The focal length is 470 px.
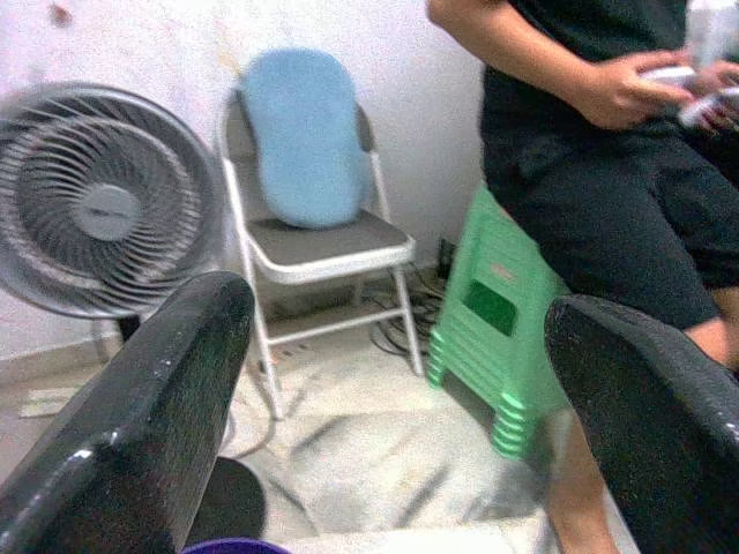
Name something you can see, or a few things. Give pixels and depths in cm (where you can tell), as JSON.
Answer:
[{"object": "folding chair", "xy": [313, 248]}, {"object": "fan", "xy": [104, 196], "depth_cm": 50.5}, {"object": "blue cushion", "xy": [300, 139]}]

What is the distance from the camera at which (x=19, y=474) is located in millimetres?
52

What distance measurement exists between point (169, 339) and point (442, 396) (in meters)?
1.159

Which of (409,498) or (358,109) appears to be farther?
(358,109)

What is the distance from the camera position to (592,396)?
0.086 meters

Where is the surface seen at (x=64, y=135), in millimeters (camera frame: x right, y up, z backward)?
(-314, 144, -478)

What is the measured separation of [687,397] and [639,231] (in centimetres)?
67.1

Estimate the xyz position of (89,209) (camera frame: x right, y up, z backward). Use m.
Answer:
(-0.301, 0.072, -0.500)

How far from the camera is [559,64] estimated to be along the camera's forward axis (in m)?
0.655

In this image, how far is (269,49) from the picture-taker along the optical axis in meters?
1.127

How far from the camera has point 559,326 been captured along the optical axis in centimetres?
9.7

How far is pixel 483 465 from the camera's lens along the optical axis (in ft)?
3.266

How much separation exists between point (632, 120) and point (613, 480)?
2.304 ft

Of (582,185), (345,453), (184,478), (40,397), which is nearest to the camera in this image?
(184,478)

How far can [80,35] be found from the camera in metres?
0.951

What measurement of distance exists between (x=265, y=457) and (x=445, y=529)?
1.297ft

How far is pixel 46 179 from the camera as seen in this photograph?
0.477 metres

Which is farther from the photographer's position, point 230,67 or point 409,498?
point 230,67
